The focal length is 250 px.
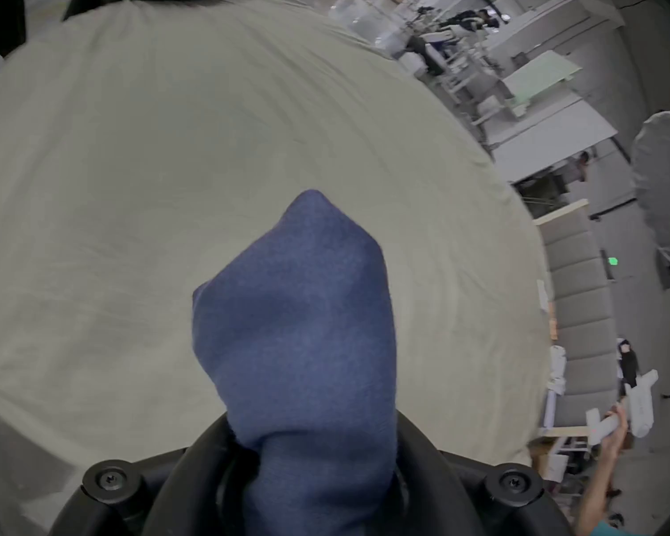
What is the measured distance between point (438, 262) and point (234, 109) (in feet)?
1.203

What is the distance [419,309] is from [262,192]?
244 millimetres

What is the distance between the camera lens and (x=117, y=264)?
153 millimetres

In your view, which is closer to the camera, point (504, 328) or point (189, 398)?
point (189, 398)

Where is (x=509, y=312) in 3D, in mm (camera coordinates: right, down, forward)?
(450, 109, 546)

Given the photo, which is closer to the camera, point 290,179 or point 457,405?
point 290,179

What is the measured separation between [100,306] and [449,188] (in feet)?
1.973

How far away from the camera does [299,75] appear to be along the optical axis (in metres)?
0.350

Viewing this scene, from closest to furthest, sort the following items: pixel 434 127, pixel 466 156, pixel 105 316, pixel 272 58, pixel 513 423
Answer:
1. pixel 105 316
2. pixel 272 58
3. pixel 513 423
4. pixel 434 127
5. pixel 466 156

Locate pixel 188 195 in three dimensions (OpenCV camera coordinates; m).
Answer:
(-0.135, -0.069, 0.203)

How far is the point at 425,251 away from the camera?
371 millimetres

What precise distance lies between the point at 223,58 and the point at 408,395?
54.4 centimetres

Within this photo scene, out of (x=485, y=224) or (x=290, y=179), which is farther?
(x=485, y=224)

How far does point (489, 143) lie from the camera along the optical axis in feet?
10.228

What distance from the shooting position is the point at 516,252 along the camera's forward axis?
2.362 ft

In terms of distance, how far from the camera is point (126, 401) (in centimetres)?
12.8

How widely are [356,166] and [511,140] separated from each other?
3.834 metres

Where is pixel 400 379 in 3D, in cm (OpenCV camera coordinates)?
(8.0, 13.2, 27.6)

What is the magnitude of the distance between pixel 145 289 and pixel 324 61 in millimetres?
536

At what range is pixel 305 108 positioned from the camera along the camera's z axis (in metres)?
0.326

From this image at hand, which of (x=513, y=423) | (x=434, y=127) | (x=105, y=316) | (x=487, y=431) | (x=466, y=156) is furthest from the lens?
(x=466, y=156)

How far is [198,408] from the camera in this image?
15.9 centimetres

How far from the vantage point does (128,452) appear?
11.3 cm
